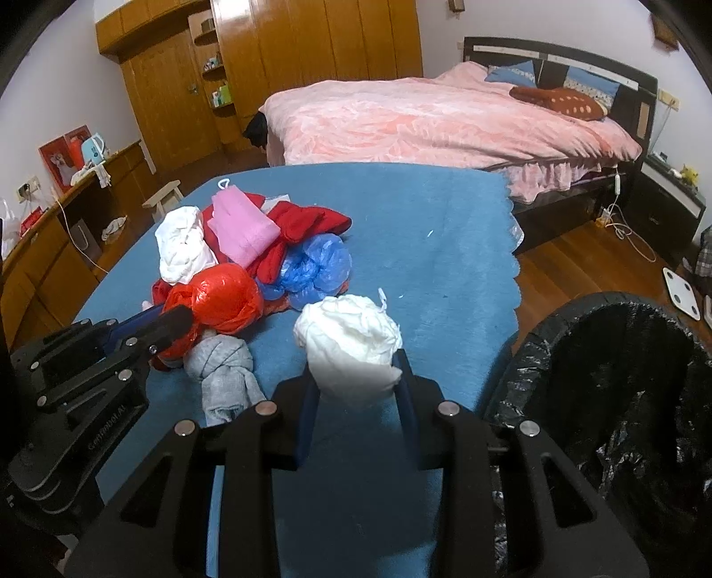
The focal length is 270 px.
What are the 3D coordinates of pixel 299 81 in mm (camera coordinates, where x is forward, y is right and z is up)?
(2235, -622, 2253)

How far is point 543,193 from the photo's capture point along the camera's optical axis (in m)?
0.735

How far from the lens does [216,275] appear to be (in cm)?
16.5

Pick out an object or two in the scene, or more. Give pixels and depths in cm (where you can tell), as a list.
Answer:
- black-lined trash bin [623,391]
- grey knotted sock [223,369]: 15.6 cm
- crumpled white plastic bag [352,343]: 11.5 cm
- blue plastic bag [316,267]: 20.5 cm

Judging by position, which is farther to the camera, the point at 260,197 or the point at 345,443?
the point at 260,197

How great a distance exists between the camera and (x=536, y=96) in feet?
2.968

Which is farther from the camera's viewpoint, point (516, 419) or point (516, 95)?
point (516, 95)

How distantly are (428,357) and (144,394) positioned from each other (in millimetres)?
168

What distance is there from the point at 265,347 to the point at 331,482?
113 mm

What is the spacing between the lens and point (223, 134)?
8.174 ft

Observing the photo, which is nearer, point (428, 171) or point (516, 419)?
point (516, 419)

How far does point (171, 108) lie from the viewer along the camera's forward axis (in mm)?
2180

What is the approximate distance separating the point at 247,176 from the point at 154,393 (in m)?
0.429

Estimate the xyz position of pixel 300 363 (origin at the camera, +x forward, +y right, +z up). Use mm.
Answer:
(188, -40, -51)

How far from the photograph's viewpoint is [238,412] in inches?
5.78

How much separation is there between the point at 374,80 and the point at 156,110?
2.710 m

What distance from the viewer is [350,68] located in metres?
2.297

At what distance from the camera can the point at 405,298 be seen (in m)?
0.216
